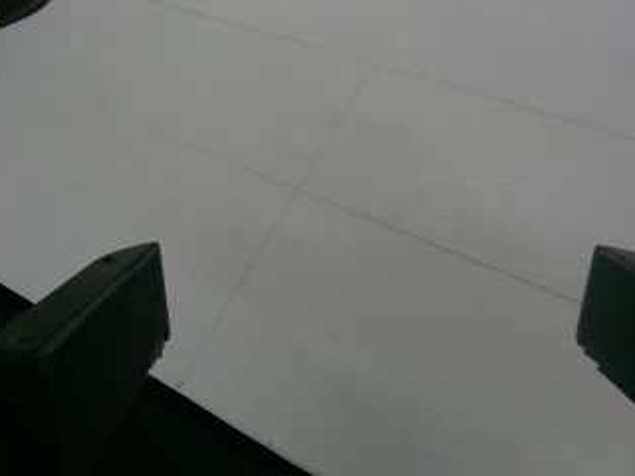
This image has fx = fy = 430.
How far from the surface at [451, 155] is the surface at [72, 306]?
18.9 cm.
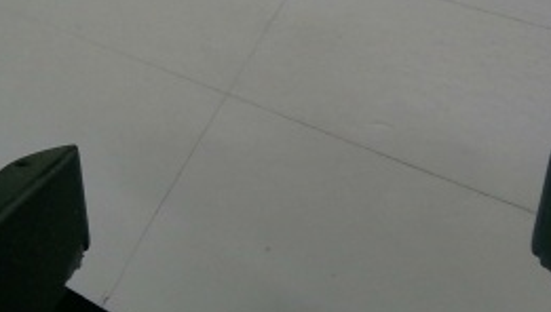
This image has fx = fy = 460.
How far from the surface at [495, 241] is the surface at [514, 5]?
12.0 cm.
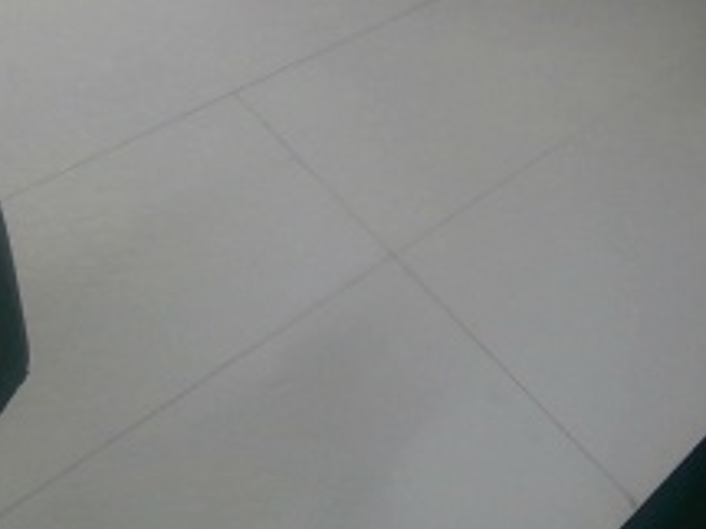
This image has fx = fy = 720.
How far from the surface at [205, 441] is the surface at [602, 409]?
12.3 cm.
